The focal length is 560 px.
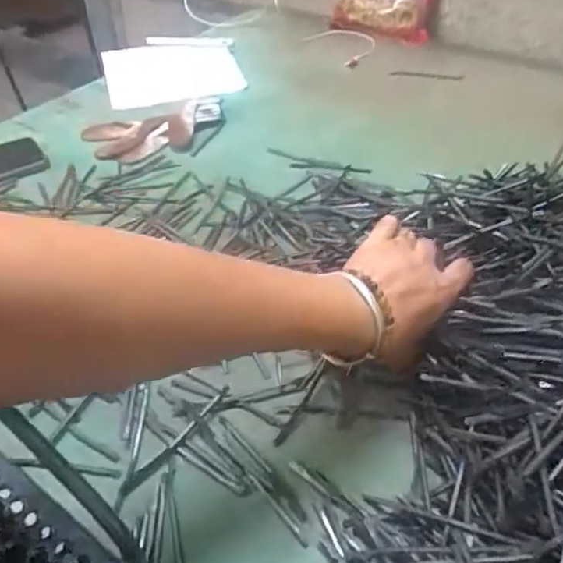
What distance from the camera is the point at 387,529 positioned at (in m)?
0.344

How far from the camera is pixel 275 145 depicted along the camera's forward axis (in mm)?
719

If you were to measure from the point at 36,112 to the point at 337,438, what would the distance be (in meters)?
0.644

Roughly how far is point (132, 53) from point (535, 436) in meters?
0.843

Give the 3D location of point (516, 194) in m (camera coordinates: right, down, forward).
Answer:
(0.216, -0.080, 0.501)

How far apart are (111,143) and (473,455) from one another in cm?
56.5

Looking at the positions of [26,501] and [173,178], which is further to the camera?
[173,178]

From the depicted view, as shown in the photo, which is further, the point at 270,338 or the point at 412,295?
the point at 412,295

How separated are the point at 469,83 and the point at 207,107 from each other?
38.6cm

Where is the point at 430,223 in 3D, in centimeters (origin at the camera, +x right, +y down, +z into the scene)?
(13.4, -5.3, 49.8)

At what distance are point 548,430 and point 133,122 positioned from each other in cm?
61.3

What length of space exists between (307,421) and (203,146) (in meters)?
0.418

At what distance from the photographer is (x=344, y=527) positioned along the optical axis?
0.350 meters

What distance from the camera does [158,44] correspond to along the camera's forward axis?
0.913 metres

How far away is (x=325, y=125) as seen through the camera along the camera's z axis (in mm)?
748

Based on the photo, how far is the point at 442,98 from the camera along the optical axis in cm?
78.2

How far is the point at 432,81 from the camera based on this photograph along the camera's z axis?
804 millimetres

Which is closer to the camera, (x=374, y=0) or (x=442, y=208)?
(x=442, y=208)

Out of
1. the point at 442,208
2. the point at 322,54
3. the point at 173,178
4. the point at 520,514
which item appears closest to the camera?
the point at 520,514

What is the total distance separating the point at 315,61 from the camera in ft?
2.942

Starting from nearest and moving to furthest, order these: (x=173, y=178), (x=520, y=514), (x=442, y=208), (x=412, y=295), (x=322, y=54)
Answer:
(x=520, y=514) < (x=412, y=295) < (x=442, y=208) < (x=173, y=178) < (x=322, y=54)

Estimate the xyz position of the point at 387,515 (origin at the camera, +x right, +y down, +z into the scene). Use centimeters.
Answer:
(6.6, 14.5, 35.0)

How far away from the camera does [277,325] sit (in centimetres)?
27.4
